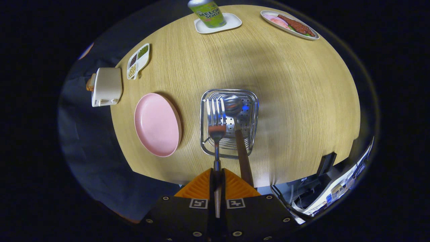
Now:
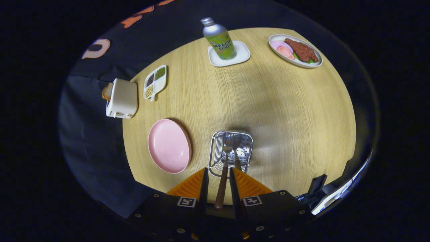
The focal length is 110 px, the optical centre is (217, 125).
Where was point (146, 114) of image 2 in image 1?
[131, 95]
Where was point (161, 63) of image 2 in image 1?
[144, 43]
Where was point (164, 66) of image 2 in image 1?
[147, 44]
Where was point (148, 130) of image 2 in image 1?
[134, 109]
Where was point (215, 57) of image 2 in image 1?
[203, 27]
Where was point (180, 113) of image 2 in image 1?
[165, 84]
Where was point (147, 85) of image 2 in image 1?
[130, 66]
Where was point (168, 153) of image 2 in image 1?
[156, 133]
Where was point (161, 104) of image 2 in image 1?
[145, 80]
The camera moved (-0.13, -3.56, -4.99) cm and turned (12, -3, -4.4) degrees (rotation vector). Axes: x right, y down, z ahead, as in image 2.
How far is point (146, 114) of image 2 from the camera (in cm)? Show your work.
In image 1: (131, 95)
Lens distortion: too large to triangulate
Depth ~ 42.3 cm
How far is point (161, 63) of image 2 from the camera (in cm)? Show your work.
In image 1: (144, 43)
Lens distortion: too large to triangulate
Depth ~ 43.2 cm
